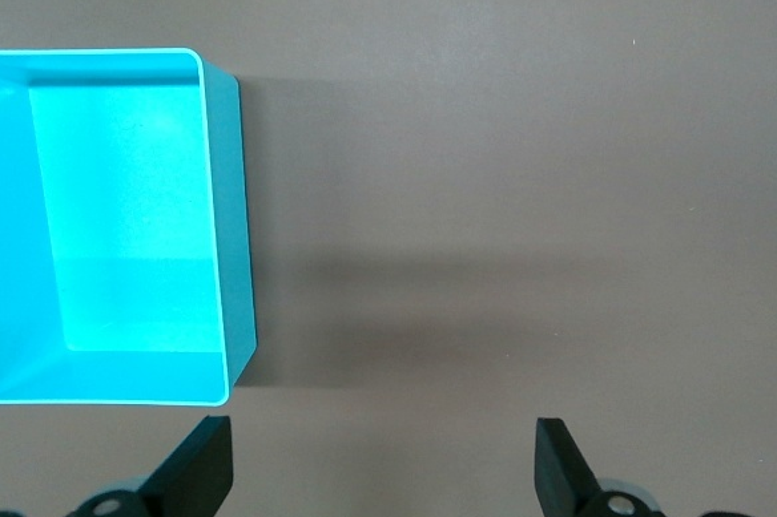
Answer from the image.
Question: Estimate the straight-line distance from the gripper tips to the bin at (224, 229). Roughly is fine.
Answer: ~362 millimetres

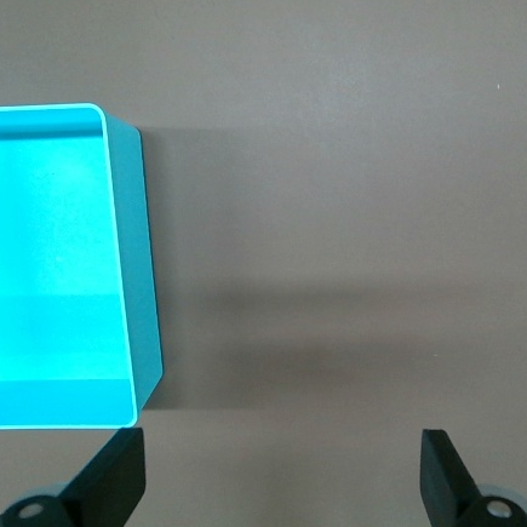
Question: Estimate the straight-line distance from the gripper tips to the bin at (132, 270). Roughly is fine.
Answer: ~376 millimetres

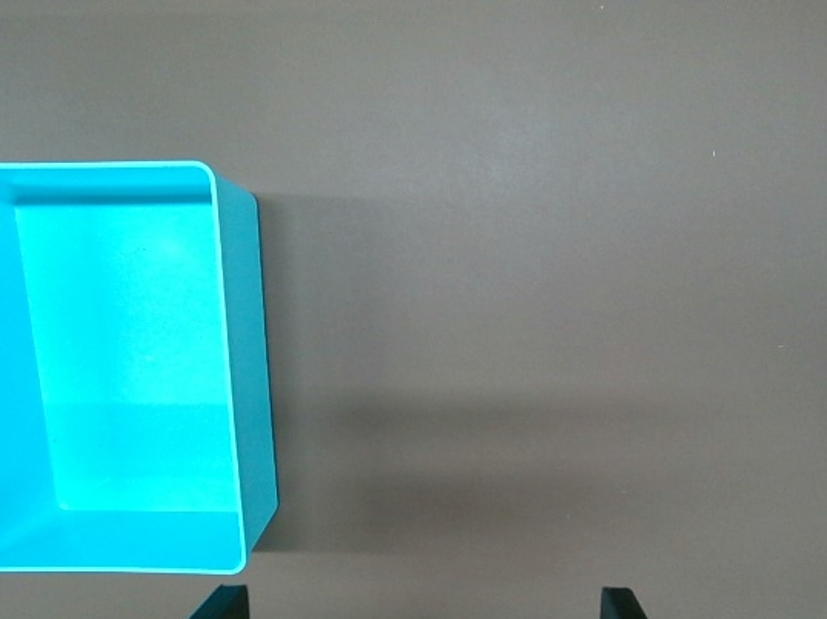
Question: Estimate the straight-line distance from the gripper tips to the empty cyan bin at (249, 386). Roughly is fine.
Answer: ~379 millimetres

